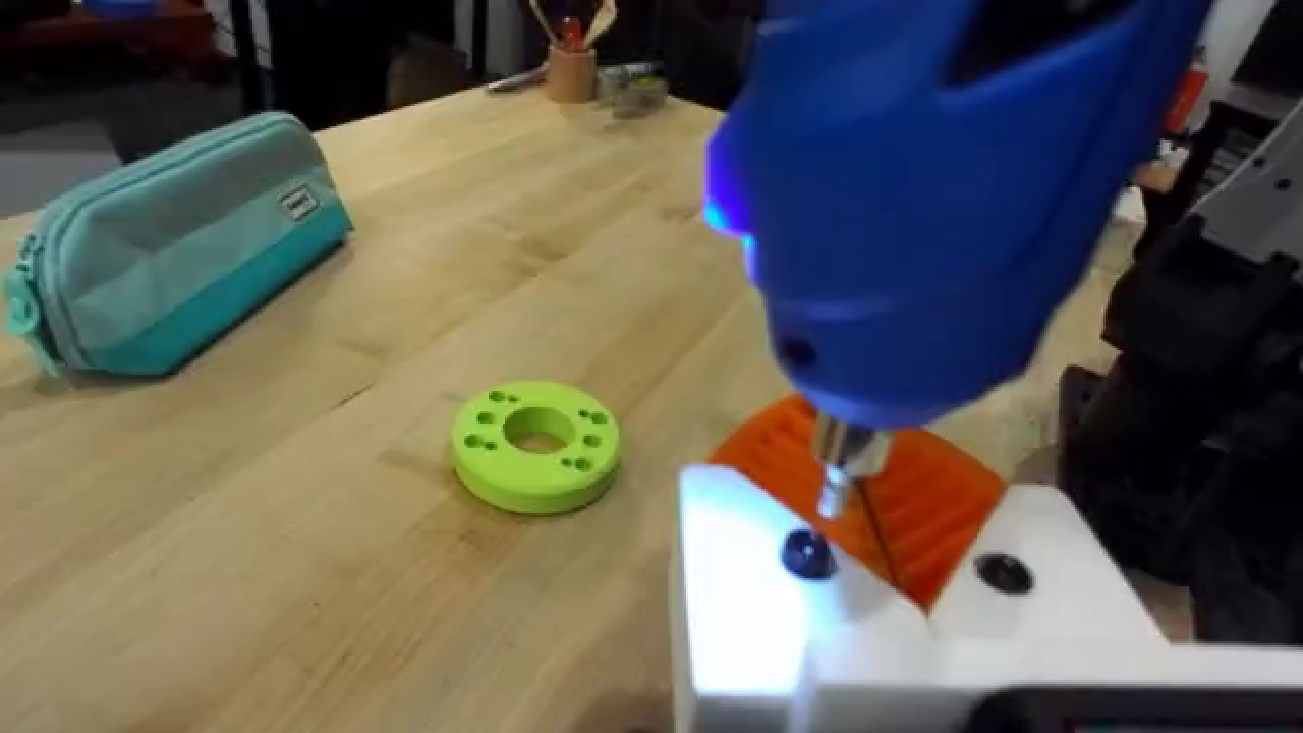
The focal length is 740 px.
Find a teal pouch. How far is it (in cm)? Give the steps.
Location: (174, 243)
Opposite edges: (128, 165), (215, 340)
Size in the image = √((215 - 128)² + (340 - 165)²) = 195 px
True size ≈ 10.3 cm
Depth = focal length · true size / size in the image = 740 · 10.3 / 195 = 39.1 cm
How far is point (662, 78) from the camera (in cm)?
89.3
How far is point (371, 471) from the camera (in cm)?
36.5
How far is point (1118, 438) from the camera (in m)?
0.406
